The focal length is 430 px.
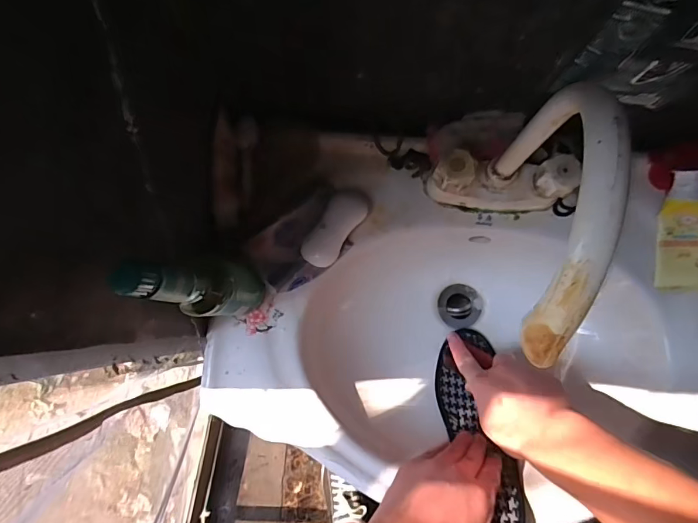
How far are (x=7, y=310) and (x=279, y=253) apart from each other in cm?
25.7

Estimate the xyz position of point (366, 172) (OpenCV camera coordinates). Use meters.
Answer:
(0.020, -0.099, 0.472)

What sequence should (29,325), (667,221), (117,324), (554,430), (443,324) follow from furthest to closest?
(443,324) → (667,221) → (554,430) → (117,324) → (29,325)

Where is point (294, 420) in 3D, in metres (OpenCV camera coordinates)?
(-0.056, 0.165, 0.441)

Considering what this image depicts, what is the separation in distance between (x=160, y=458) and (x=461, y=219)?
1.133 meters

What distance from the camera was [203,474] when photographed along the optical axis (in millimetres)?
1043

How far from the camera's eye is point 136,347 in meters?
0.493

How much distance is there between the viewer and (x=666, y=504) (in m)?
0.277

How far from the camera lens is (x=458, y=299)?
56.6 cm

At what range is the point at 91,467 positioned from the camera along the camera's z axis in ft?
4.022

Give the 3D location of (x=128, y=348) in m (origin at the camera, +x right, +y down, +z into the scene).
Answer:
(-0.248, 0.098, 0.478)

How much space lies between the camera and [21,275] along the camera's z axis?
0.212m

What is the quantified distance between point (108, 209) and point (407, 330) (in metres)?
0.386

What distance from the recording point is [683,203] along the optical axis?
0.416m

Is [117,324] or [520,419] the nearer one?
[117,324]

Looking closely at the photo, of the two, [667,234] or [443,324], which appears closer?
[667,234]

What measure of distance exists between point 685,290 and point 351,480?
1.280 ft

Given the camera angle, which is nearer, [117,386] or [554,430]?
[554,430]

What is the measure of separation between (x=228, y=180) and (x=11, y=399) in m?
1.332

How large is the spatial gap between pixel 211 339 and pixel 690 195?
0.503 meters

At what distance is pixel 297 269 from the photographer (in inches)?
17.77

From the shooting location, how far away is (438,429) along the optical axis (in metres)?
0.493

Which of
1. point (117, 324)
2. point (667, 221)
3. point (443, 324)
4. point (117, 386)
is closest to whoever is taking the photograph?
point (117, 324)
